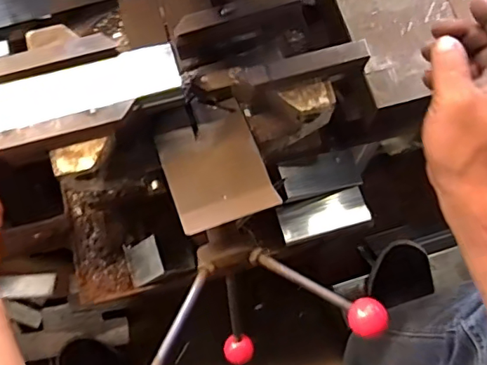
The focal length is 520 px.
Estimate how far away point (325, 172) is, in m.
0.66
